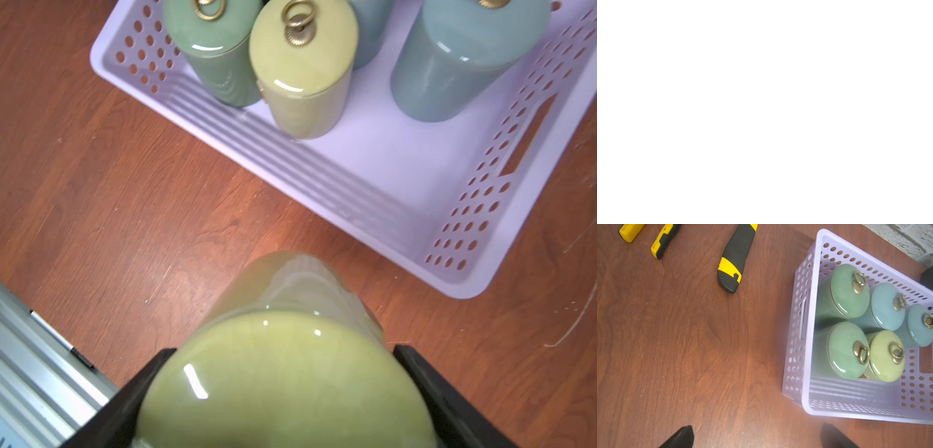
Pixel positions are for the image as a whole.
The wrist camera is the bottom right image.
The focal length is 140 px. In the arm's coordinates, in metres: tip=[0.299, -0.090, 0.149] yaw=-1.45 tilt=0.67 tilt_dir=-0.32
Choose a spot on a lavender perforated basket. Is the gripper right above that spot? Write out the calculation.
Lavender perforated basket: at (874, 417)
Where the gripper would land: (731, 394)
Gap right in the image ≈ 0.198 m
Gap up in the image ≈ -0.028 m
Image right, in the arm's axes = (cos(yaw), sin(yaw)) = (cos(-1.45), sin(-1.45)) = (0.121, -0.993)
Image up, in the arm's axes = (-sin(yaw), cos(yaw)) = (0.993, 0.121)
Move = gap right · image right + gap up · image up = 0.198 · (0.121, -0.993) + (-0.028) · (0.993, 0.121) = (-0.004, -0.200) m
Goal = tip + move = (0.299, -0.090) + (-0.004, -0.200) = (0.295, -0.290) m
Distance to move = √((-0.004)² + (-0.200)²) = 0.200 m
Lined up (within 0.02 m)? 0.200 ≥ 0.02, so no
